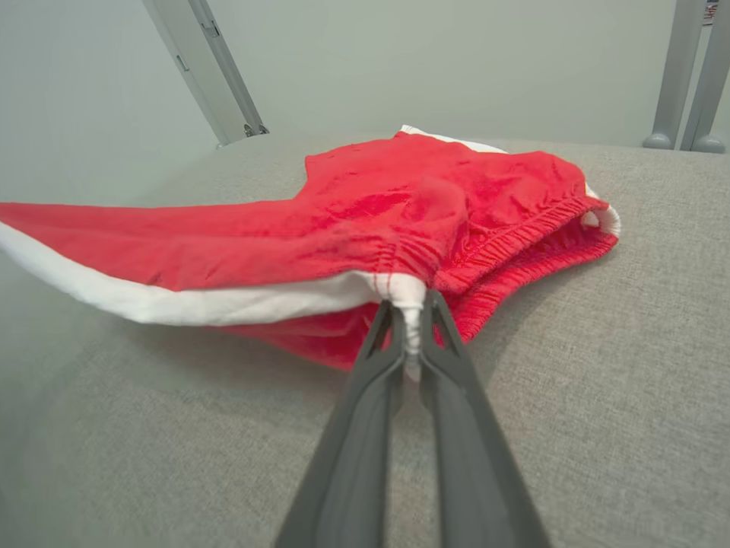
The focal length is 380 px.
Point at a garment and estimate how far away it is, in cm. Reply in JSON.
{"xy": [526, 215], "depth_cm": 20.2}
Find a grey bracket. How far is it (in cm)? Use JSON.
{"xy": [685, 44], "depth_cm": 48.5}
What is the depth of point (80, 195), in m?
0.77
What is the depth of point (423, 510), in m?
0.15
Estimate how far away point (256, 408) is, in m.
0.21
